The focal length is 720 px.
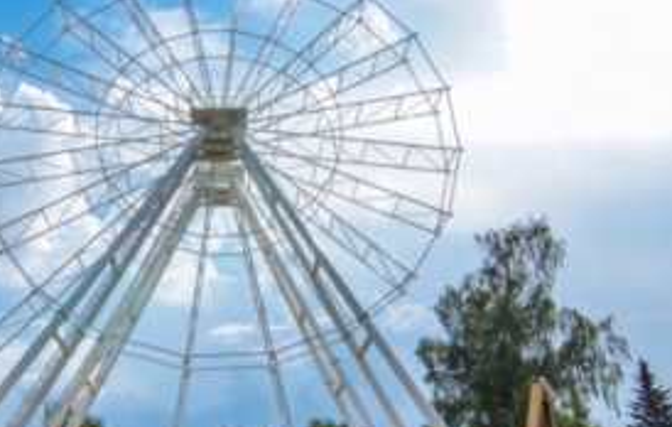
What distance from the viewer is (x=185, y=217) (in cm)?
1820

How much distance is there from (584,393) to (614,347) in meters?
2.22

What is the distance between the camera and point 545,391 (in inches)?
864

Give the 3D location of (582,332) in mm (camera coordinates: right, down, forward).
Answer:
(9703, 4856, 31026)

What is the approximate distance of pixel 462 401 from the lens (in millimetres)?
31800

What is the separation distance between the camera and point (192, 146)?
17.4 m

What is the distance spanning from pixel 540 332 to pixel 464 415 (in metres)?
4.72

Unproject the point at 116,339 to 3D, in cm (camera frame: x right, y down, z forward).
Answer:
(-539, 309, 1700)

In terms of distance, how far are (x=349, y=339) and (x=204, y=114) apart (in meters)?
6.91

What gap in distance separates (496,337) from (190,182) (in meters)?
17.1

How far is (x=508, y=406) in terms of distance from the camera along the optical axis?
30.7 m

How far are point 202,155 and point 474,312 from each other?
17861 millimetres

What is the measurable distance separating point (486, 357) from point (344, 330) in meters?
17.2

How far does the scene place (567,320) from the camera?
103ft

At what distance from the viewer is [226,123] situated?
18.1 metres

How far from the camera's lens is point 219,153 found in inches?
719

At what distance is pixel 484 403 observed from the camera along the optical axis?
31078 millimetres

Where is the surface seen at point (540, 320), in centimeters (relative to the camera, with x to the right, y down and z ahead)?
(816, 443, 3128)
